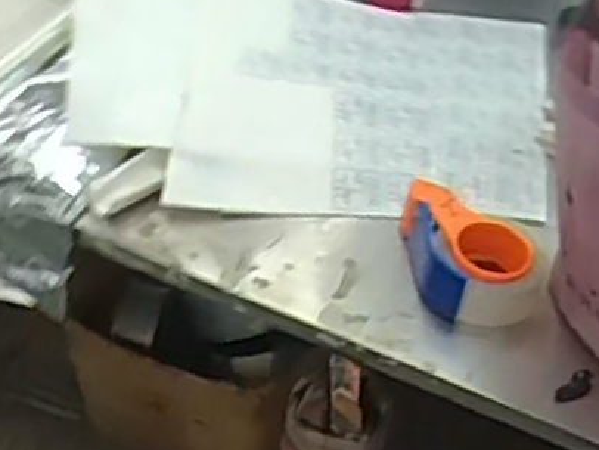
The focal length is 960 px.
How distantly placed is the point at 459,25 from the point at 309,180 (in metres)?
0.35

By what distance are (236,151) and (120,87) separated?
0.16 meters

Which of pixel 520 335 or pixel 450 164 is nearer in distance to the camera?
pixel 520 335

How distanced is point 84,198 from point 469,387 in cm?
44.4

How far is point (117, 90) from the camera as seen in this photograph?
115.5 cm

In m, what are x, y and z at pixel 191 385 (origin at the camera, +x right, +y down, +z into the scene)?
(-0.149, 0.222, 1.346)

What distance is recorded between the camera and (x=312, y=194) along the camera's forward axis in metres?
1.08

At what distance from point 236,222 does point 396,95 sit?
0.27 meters

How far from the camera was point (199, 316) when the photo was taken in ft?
4.57

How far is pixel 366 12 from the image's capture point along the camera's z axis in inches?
48.97

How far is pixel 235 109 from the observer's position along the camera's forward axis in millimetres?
1147

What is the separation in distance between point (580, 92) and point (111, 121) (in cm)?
65.1

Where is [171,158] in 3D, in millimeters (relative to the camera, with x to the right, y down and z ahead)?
(-140, -73, 1062)

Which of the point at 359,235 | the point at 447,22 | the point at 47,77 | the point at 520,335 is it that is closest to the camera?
the point at 520,335

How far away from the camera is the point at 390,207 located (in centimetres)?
101.7

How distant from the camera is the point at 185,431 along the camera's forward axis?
139.1 cm

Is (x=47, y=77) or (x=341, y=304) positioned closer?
(x=341, y=304)

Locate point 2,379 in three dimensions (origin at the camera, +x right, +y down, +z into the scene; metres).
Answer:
(-0.479, 0.250, 1.587)

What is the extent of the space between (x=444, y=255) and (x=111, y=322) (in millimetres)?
696

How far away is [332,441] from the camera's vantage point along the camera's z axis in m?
1.00

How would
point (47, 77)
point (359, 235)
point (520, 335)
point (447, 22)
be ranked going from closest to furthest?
1. point (520, 335)
2. point (359, 235)
3. point (47, 77)
4. point (447, 22)

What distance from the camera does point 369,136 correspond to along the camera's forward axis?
3.564 ft
